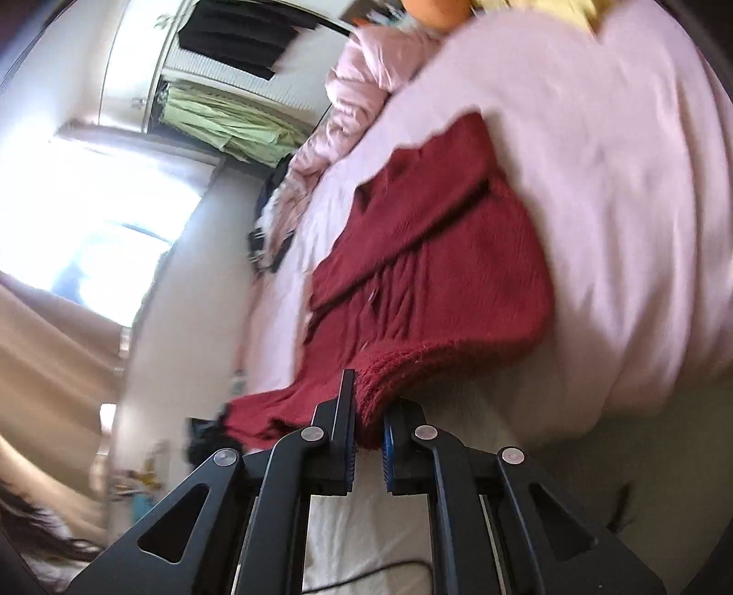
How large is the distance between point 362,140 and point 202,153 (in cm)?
130.9

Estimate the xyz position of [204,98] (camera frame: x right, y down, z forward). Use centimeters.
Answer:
(-99.2, -128.9, 117.0)

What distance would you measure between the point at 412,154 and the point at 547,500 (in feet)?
1.604

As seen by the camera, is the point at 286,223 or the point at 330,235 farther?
the point at 286,223

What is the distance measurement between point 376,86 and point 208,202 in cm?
128.3

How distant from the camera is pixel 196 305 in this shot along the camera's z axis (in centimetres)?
120.1

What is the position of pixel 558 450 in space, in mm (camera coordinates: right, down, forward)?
(131, 98, 138)

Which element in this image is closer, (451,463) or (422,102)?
(451,463)

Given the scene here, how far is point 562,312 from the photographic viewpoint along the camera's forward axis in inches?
6.73

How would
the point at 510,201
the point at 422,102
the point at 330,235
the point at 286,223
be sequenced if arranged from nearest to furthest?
the point at 510,201 → the point at 422,102 → the point at 330,235 → the point at 286,223

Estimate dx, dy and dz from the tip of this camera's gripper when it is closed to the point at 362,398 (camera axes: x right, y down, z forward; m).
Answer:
(-0.002, -0.005, -0.037)

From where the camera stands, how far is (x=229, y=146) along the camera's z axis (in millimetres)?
1438

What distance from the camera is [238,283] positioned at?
1381 millimetres

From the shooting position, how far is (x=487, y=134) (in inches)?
11.37

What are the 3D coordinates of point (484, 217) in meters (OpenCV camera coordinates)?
(0.121, -0.090, 0.257)

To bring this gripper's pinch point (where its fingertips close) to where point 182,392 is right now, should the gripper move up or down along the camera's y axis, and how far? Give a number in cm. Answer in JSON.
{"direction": "down", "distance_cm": 33.4}

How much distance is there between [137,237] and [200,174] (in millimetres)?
567

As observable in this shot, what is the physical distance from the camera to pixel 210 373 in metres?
1.095

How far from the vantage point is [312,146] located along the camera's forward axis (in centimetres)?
104.3

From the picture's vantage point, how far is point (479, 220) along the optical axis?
0.854 feet

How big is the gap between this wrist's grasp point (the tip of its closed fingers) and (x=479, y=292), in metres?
0.155

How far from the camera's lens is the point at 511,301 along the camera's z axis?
20.3 centimetres

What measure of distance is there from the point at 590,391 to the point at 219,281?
59.27 inches

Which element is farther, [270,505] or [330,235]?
[330,235]

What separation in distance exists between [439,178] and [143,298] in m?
1.380

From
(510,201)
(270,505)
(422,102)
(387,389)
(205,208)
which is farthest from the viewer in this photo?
(205,208)

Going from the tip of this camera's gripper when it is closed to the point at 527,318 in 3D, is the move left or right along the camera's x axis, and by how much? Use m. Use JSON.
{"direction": "right", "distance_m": 0.120}
